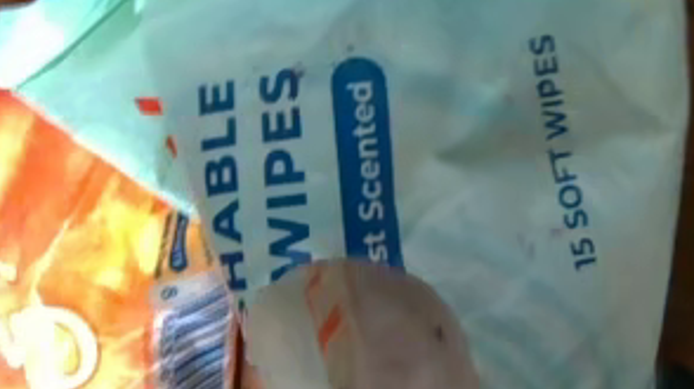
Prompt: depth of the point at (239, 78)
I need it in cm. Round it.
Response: around 7 cm

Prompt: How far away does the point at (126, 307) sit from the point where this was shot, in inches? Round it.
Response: around 4 in

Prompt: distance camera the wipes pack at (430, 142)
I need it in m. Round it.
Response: around 0.07 m

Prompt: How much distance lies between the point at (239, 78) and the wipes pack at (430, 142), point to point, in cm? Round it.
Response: around 2 cm

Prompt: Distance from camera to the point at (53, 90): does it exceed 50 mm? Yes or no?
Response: yes

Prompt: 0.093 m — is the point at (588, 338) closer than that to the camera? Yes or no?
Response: yes

